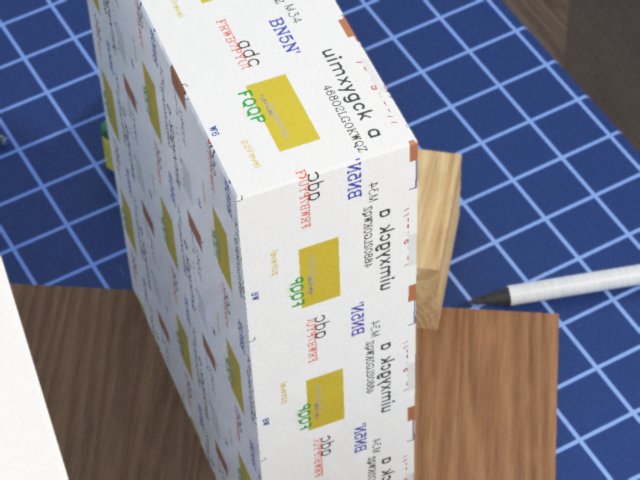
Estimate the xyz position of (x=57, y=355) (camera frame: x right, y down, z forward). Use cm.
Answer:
(-10.9, 4.8, 85.4)

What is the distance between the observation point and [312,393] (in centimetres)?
67.8

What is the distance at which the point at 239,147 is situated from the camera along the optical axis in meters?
0.603

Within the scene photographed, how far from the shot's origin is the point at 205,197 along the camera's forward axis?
63.8 centimetres

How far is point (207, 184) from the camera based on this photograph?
62.8 cm

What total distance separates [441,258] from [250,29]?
0.723 feet

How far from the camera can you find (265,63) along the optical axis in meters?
0.625

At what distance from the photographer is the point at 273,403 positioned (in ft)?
2.209

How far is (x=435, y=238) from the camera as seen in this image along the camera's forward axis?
0.835 metres

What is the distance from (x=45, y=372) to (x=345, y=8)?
24.6cm

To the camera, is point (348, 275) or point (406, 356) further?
point (406, 356)

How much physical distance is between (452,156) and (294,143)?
0.267 metres

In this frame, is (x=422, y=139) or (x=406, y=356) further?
(x=422, y=139)

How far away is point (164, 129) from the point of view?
67.2 cm

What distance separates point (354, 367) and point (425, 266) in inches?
6.17

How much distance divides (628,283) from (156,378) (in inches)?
7.90

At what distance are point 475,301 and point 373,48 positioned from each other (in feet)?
0.528

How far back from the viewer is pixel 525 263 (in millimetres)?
880

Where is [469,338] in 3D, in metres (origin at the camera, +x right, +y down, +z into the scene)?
(0.062, 0.041, 0.853)

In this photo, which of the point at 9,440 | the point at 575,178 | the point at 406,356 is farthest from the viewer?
the point at 575,178

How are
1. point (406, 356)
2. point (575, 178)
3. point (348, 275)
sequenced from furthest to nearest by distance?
point (575, 178)
point (406, 356)
point (348, 275)

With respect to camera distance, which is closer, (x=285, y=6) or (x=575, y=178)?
(x=285, y=6)

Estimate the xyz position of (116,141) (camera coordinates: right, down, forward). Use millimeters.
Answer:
(-77, -38, 785)
